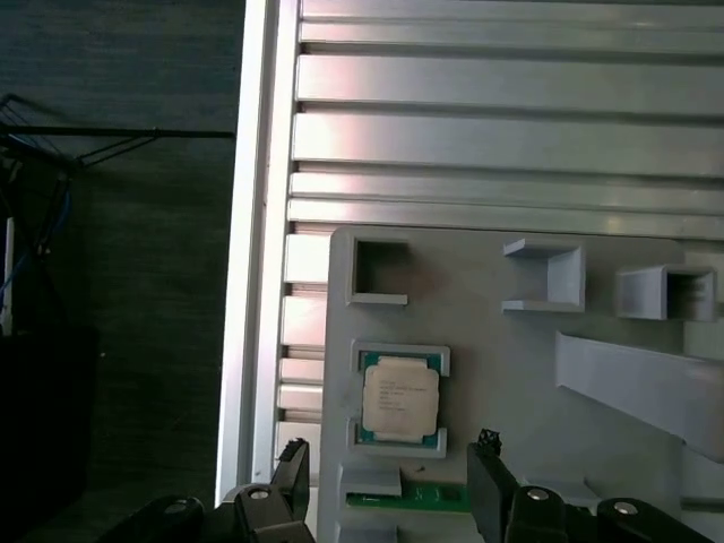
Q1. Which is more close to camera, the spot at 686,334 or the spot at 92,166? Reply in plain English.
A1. It looks like the spot at 686,334 is nearer.

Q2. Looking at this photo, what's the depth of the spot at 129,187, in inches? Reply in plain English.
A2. About 45.9 inches.

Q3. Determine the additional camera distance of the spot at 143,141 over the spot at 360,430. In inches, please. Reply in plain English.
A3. 32.6 inches.

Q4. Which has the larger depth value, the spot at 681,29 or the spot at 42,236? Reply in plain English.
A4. The spot at 42,236 sits farther back.

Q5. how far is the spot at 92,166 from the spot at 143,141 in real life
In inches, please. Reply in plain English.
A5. Close to 7.9 inches.

